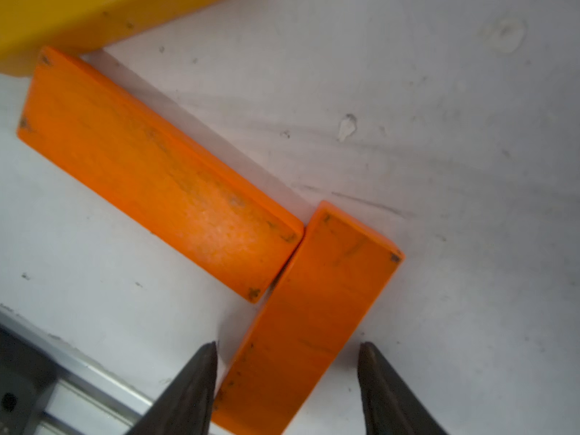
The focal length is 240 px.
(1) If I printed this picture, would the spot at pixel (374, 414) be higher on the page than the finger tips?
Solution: no
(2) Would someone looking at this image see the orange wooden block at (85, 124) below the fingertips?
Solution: no
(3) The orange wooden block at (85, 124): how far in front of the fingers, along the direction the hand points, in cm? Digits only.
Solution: 1.2
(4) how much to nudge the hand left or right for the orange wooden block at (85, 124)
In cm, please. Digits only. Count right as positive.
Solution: -6.0
